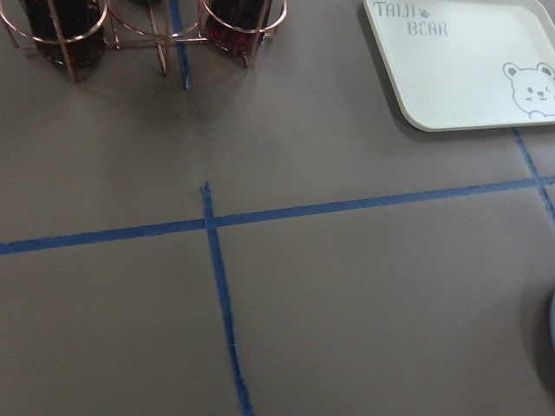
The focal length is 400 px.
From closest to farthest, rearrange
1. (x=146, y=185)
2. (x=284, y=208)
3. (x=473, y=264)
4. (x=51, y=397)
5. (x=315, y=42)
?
(x=51, y=397), (x=146, y=185), (x=284, y=208), (x=473, y=264), (x=315, y=42)

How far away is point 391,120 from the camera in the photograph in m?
0.467

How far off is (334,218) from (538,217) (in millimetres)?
255

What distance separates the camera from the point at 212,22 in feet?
1.349

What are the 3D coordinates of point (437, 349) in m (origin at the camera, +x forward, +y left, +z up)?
(0.382, -0.151, -0.132)

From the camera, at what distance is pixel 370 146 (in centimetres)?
44.7

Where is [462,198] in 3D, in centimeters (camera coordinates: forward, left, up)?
(45.2, -20.7, 1.3)

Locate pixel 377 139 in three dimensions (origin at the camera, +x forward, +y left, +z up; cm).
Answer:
(45.3, -11.2, 8.0)

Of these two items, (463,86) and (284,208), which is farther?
(463,86)

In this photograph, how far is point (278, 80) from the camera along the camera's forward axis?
0.448 metres

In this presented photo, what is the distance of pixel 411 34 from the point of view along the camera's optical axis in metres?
0.522

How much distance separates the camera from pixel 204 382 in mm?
326

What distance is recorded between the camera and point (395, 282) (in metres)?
0.397

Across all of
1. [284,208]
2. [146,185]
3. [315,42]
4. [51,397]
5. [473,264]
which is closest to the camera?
[51,397]

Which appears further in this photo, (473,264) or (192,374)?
(473,264)

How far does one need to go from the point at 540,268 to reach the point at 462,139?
16.9 cm

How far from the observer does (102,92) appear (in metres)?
0.393

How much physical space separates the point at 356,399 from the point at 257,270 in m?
0.141

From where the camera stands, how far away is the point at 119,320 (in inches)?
12.90

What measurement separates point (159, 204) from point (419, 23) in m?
0.415

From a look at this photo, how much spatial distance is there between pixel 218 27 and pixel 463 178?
0.316 metres

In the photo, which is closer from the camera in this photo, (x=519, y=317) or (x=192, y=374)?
(x=192, y=374)

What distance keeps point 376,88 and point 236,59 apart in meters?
0.168
